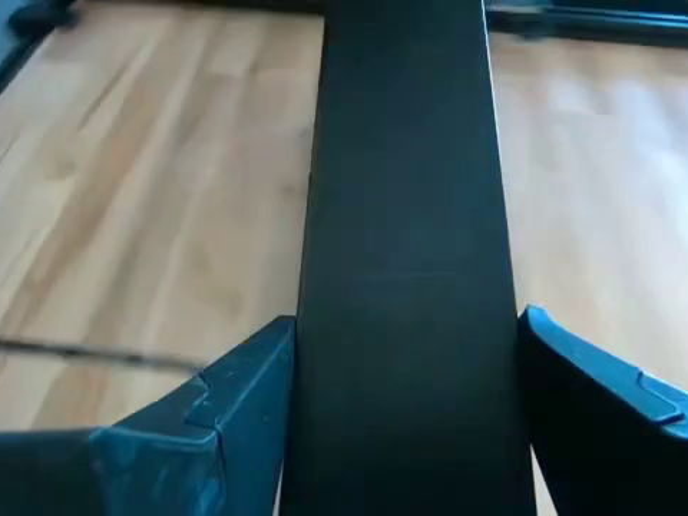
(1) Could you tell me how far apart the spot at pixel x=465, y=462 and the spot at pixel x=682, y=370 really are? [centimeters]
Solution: roughly 24.4 centimeters
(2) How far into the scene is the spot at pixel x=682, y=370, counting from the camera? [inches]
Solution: The camera is 10.1 inches from the spot at pixel x=682, y=370.
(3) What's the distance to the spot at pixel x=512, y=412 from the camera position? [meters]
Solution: Somewhere near 0.090 meters.
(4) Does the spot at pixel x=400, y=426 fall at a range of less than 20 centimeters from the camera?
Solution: Yes
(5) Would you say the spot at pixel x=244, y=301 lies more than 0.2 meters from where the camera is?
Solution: Yes
